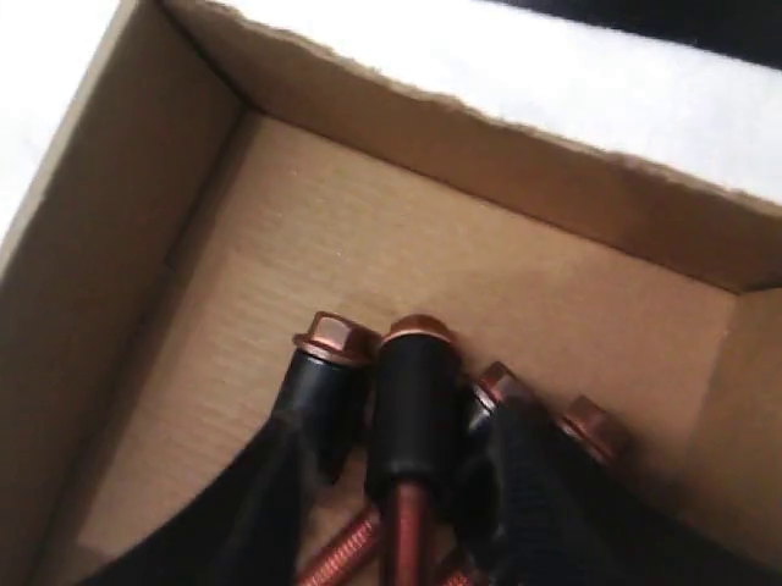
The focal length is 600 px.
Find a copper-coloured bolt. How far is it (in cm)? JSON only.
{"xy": [335, 338], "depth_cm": 12.9}
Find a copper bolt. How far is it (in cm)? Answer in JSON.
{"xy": [351, 554], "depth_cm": 12.3}
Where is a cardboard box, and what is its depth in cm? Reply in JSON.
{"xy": [237, 182], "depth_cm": 15.2}
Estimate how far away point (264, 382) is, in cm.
14.5
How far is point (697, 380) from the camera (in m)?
0.139
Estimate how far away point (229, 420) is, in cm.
14.5
